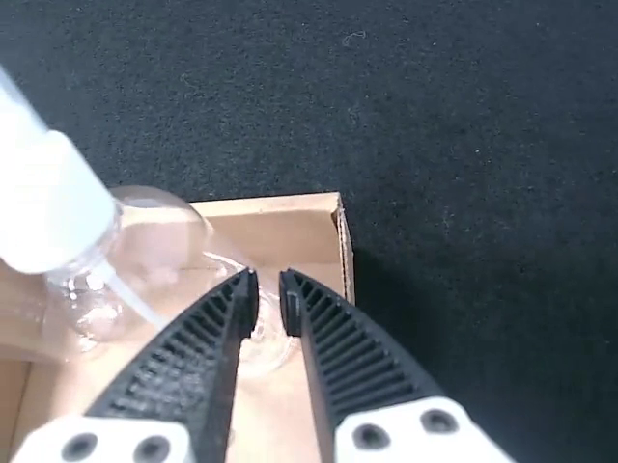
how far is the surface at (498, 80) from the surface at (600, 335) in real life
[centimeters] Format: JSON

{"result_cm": 11.9}

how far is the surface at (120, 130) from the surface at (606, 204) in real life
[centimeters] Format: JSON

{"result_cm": 24.2}

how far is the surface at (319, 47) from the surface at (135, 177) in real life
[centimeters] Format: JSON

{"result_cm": 12.2}

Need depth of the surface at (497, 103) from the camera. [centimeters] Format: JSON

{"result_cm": 20.1}

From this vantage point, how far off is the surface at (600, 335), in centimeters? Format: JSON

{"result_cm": 15.7}

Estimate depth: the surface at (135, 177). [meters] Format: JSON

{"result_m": 0.236}

